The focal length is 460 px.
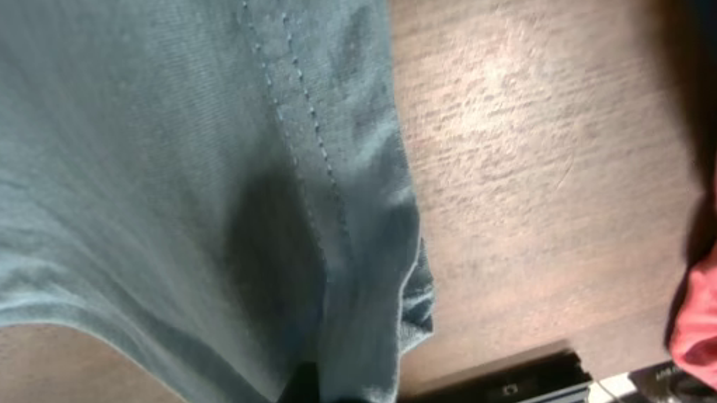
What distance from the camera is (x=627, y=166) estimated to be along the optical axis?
20.0 centimetres

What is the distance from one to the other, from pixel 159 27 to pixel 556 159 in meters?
0.151

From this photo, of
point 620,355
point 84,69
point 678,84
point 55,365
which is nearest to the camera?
point 84,69

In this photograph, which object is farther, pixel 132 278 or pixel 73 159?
pixel 132 278

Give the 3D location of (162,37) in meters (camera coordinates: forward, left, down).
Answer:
(0.118, 0.052, -0.044)

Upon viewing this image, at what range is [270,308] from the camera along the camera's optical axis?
167mm

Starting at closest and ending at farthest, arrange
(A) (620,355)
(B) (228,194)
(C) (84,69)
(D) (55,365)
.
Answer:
1. (C) (84,69)
2. (B) (228,194)
3. (D) (55,365)
4. (A) (620,355)

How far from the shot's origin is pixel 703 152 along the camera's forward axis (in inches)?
8.11

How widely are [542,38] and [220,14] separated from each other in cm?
10.0

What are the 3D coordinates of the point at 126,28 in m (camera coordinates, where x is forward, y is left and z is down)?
(0.115, 0.060, -0.045)

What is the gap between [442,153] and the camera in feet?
0.564

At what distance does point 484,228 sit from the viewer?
0.204m

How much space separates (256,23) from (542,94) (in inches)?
4.00

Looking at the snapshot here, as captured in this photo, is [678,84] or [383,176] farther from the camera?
[678,84]

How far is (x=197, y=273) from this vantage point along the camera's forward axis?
0.160 m

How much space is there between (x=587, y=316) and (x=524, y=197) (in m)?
0.126

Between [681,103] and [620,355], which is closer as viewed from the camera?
[681,103]

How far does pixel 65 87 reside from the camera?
12.1 cm

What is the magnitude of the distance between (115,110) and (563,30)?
139 mm

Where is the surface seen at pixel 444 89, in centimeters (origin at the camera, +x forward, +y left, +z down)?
(15.4, -2.8, -3.7)

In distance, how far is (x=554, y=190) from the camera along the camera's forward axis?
0.199m

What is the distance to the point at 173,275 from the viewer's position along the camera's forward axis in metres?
0.161

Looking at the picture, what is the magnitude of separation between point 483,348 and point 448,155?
0.502 feet
